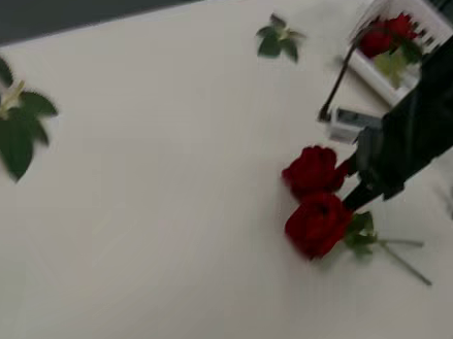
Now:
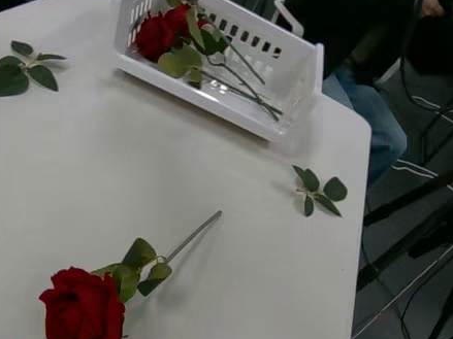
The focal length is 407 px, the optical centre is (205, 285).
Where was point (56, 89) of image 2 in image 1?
[296, 61]
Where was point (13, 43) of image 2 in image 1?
[272, 17]
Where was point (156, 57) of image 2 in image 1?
[372, 55]
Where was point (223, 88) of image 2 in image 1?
hidden
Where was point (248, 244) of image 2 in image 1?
[409, 223]
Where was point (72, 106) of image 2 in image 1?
[305, 78]
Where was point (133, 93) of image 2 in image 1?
[346, 80]
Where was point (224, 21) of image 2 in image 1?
[431, 37]
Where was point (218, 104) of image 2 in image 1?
hidden
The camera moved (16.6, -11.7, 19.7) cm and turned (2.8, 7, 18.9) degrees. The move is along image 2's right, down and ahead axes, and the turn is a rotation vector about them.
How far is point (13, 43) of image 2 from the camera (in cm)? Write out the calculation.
Same point in image 1: (272, 17)
Lens distortion: too large to triangulate
Depth by eye ≈ 64.5 cm
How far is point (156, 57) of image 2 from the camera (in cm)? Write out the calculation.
Same point in image 1: (372, 55)
Lens distortion: too large to triangulate
Depth by eye ≈ 74.2 cm
